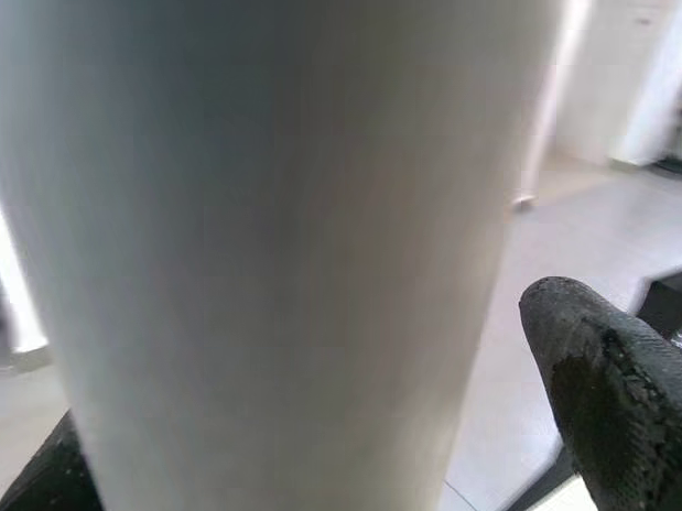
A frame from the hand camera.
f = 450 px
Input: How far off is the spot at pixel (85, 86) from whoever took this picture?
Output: Along the camera's viewing axis, the spot at pixel (85, 86) is 4.4 centimetres out.
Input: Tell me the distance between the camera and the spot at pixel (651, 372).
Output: In camera coordinates, the spot at pixel (651, 372) has a depth of 6.1 centimetres.
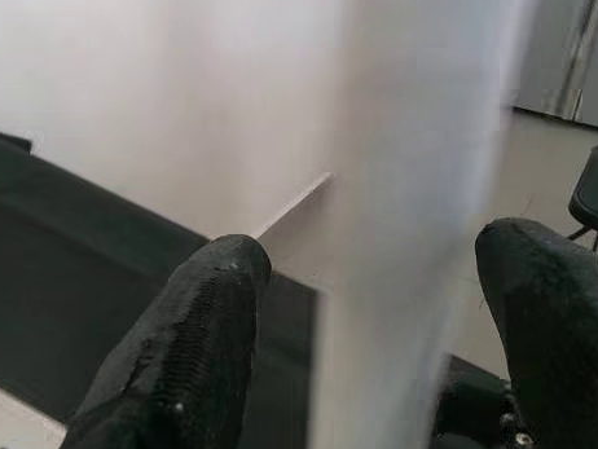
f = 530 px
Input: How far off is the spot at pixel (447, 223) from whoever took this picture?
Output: Along the camera's viewing axis, the spot at pixel (447, 223) is 9.3 centimetres out.
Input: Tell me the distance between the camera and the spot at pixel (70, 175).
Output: In camera coordinates, the spot at pixel (70, 175) has a depth of 62.3 centimetres.
